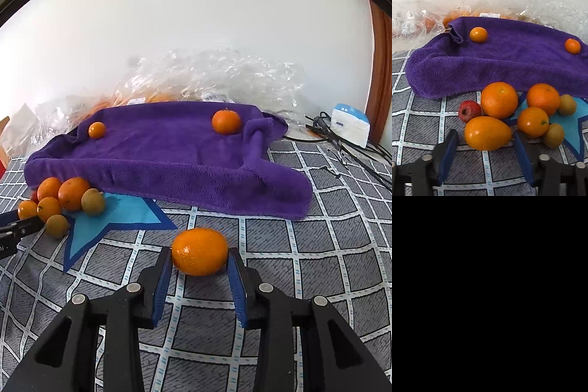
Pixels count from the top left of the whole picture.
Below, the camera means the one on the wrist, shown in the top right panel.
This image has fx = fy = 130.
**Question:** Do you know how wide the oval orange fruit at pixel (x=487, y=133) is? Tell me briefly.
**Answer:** About 2.9 cm across.

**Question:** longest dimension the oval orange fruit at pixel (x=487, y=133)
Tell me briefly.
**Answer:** About 4.1 cm.

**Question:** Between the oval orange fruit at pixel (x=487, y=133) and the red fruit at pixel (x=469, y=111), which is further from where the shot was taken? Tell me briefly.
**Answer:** The red fruit, it's more distant.

